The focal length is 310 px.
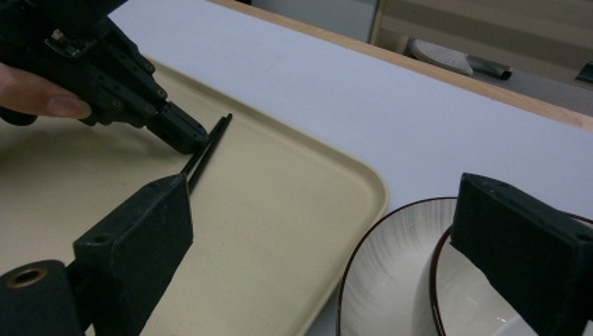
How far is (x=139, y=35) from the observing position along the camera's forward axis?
0.42m

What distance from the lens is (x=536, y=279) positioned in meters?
0.07

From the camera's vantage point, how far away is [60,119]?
0.871 ft

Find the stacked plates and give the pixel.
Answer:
[381,279]

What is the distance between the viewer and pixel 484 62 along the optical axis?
1682 mm

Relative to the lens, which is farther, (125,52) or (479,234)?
(125,52)

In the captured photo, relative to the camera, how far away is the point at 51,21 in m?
0.17

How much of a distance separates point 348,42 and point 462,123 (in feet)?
0.77

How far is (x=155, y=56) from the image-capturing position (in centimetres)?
37.2

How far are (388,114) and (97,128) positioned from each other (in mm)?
272

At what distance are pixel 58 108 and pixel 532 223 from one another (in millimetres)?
226

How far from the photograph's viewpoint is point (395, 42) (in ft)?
5.21

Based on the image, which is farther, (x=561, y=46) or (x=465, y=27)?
(x=465, y=27)

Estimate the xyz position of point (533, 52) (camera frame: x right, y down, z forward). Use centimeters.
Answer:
(85.2, -41.3, 108.2)

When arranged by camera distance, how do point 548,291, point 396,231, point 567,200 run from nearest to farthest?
point 548,291 → point 396,231 → point 567,200

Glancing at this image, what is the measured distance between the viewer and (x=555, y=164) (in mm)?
272

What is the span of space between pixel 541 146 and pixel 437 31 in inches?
46.06

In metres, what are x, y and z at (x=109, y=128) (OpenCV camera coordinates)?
(-0.161, -0.034, 0.261)
